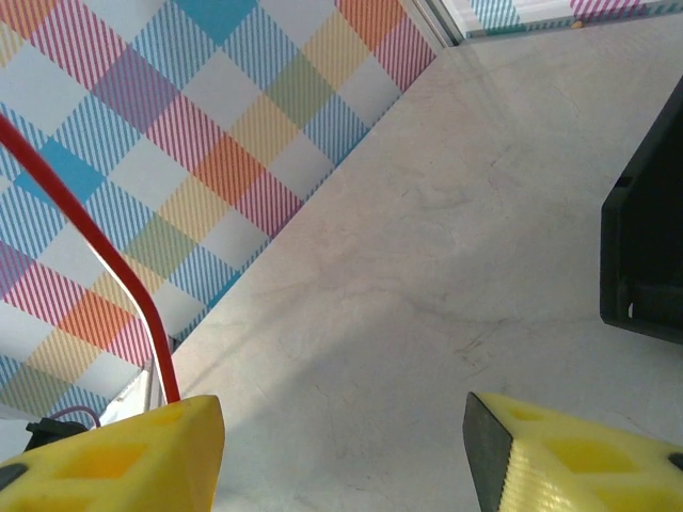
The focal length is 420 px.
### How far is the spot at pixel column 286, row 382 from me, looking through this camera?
Roughly 446 millimeters.

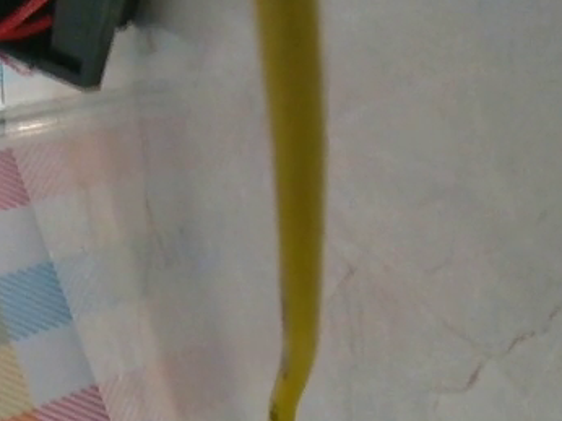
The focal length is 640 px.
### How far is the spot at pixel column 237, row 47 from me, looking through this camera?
Roughly 236 millimeters.

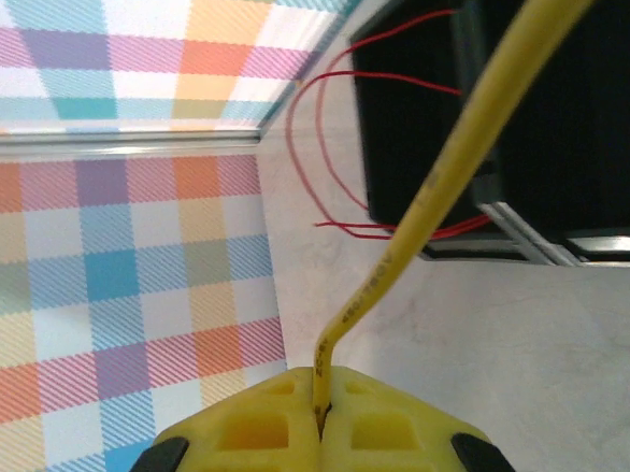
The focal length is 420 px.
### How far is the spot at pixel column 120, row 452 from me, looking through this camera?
Roughly 747 millimeters.

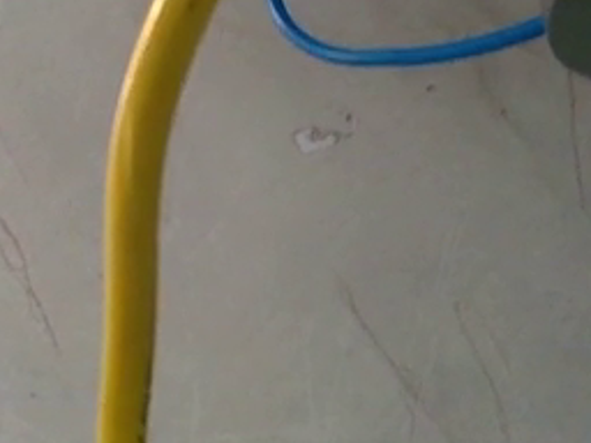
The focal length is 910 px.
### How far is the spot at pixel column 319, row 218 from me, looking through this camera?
Roughly 195 millimeters.

